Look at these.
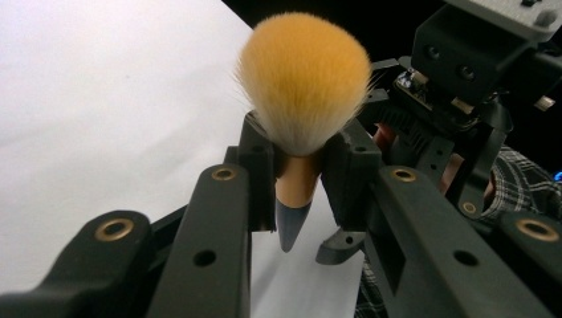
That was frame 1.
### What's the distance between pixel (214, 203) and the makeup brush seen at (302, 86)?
about 1.5 in

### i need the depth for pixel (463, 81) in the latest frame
about 5.8 in

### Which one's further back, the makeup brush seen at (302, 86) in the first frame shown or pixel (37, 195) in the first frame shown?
pixel (37, 195) in the first frame shown

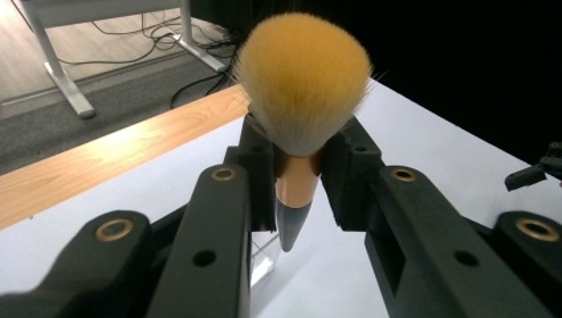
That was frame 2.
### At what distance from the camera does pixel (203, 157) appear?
about 15.3 in

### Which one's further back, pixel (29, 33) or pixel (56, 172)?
pixel (29, 33)

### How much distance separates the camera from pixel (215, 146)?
about 16.0 in

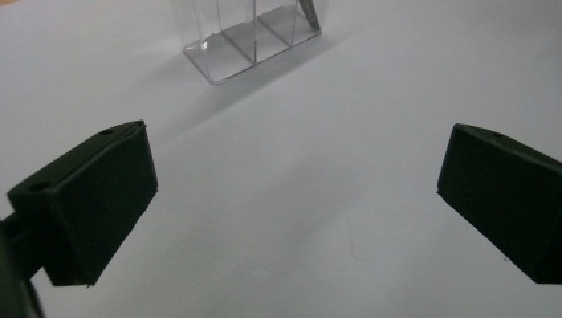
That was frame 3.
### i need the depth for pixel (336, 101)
about 9.5 in

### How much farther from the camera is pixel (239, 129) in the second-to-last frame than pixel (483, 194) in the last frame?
14.3 in

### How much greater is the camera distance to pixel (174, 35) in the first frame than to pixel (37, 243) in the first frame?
about 8.0 in

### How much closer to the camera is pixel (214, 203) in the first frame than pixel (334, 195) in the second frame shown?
1.2 in

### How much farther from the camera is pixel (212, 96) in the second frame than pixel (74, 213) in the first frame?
13.7 in

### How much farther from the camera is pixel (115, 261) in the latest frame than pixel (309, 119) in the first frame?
3.4 in

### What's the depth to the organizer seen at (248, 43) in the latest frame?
about 9.1 in

